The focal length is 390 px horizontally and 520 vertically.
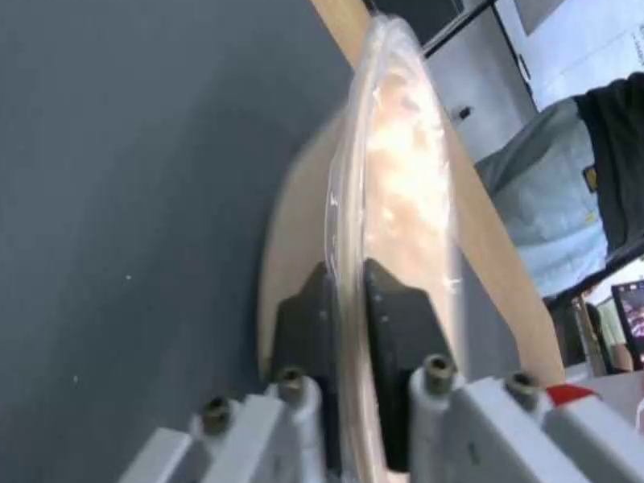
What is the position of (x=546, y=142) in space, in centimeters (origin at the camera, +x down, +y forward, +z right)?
(-18.3, 97.7, 55.2)

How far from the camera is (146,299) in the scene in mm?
145

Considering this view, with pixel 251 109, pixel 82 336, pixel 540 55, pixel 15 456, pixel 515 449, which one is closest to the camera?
pixel 515 449

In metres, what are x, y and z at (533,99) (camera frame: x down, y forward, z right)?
(-0.586, 2.189, 1.164)

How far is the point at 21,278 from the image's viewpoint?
11.5cm

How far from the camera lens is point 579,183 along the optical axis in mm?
906

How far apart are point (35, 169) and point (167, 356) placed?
6.5 centimetres

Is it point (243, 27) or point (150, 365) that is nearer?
point (150, 365)

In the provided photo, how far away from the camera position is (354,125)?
0.470ft

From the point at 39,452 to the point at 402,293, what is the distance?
111 mm

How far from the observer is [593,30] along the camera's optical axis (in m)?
1.96

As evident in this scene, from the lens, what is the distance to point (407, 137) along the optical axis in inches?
8.19

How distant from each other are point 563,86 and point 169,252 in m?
2.43

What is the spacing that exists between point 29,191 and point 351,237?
0.11 meters

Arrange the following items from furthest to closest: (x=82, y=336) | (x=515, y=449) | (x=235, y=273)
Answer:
(x=235, y=273), (x=82, y=336), (x=515, y=449)

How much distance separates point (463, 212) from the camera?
55.6 cm

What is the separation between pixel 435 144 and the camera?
21.7 cm

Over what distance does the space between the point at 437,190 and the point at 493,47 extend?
2.39 metres

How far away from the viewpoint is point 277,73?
0.891ft

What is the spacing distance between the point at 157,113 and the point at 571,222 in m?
0.99

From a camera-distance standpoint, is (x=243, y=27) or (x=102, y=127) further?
(x=243, y=27)

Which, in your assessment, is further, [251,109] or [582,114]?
[582,114]

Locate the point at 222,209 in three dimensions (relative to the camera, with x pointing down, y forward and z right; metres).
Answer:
(-0.011, 0.191, -0.048)
